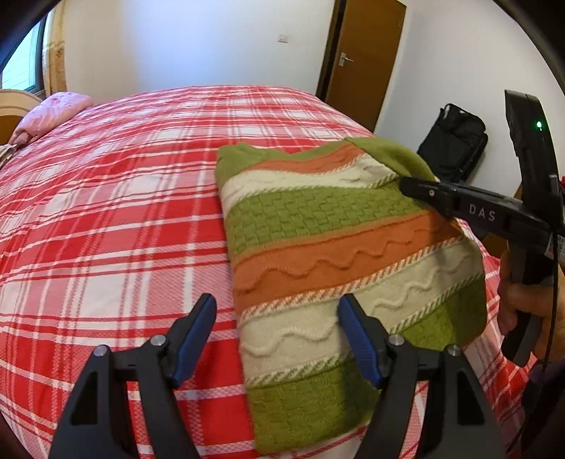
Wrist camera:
Query: How far off is the striped sweater at pixel [339, 254] from the red plaid bedspread at pixel [117, 212] (mm)? A rough figure will do.
Result: 246 millimetres
Query: What's the z-distance of the striped sweater at pixel [339, 254] from the camera (mm)? A rough figure will do.
Result: 148 millimetres
Query: Is the red plaid bedspread at pixel [117, 212] at a shallower depth than pixel [314, 401]? True or false?
Result: false
Query: More than 400 millimetres between the camera and pixel [392, 229]? True or false?
Result: false
Query: How far does the camera sit from pixel [437, 103] (mm)? A rough figure will do.
Result: 1348 millimetres
Query: Distance of pixel [432, 220] from camera < 320 millimetres? True or false?
Result: true
Query: Pixel [432, 220] is how far from pixel [392, 229] (mm)? A rough figure will do.
Result: 49 millimetres
Query: Calculate the distance from pixel [437, 103] to pixel [314, 401]. (in mm) A rough figure will do.
Result: 2475 millimetres
